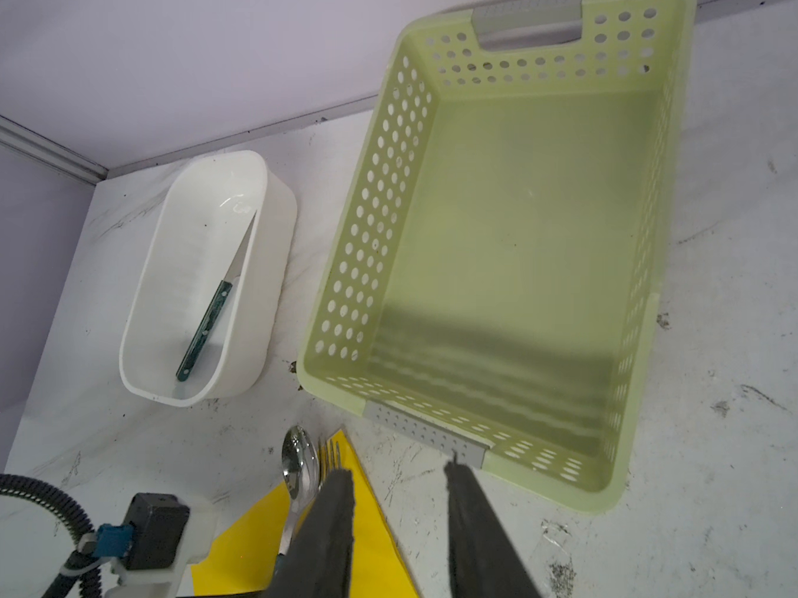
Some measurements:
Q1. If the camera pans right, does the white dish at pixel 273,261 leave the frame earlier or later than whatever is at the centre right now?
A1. earlier

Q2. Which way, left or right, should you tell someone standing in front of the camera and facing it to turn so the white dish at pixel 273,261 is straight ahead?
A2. right

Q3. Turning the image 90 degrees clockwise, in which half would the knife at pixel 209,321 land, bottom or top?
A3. top

